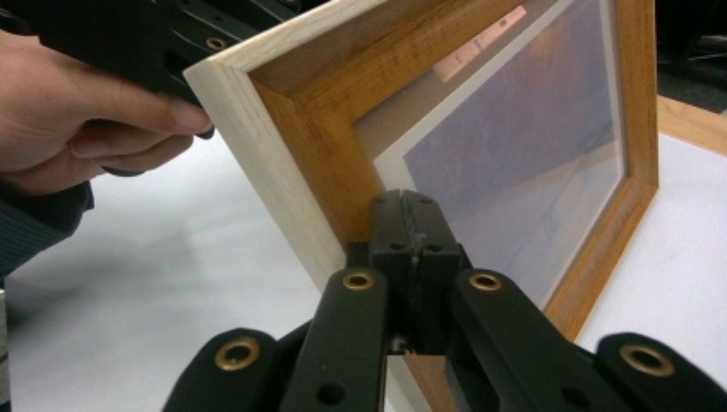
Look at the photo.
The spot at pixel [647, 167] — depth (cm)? Close to 27.5 centimetres.
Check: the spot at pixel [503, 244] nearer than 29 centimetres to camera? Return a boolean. True
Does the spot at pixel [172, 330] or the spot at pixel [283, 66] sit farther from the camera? the spot at pixel [172, 330]
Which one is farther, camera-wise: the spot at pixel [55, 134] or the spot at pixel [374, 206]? The farther one is the spot at pixel [55, 134].
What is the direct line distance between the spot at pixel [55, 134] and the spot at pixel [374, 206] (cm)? Around 13.0 centimetres, point to point.
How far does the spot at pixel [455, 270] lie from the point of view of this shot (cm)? It's roughly 7.9 centimetres from the lens.
